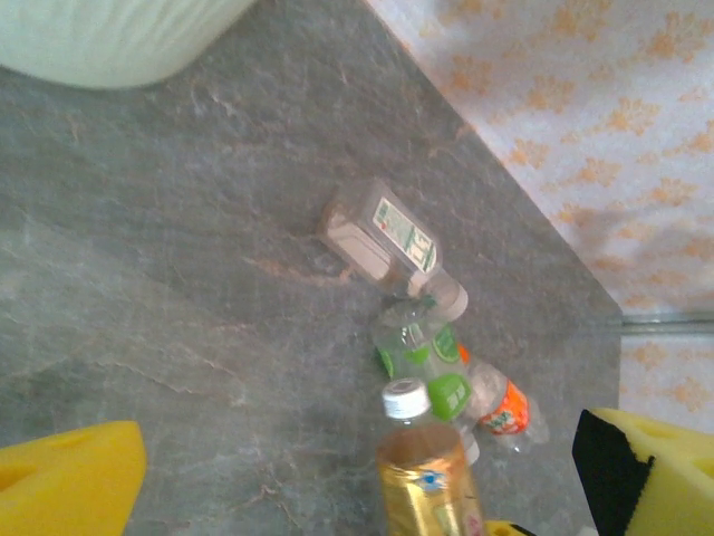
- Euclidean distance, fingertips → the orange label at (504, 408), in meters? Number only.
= 0.390
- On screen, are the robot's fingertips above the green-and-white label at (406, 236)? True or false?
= false
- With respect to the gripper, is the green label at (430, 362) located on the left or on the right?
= right
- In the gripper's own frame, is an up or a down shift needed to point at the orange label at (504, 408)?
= down
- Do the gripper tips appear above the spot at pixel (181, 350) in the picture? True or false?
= false
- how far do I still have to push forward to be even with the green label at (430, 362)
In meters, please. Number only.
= 0.226
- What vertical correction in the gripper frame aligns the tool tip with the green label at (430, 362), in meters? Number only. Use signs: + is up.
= -0.157
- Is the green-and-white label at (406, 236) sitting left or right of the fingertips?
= right
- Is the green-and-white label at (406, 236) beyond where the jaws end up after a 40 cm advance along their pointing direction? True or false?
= false
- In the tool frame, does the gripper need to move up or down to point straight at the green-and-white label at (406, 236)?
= down
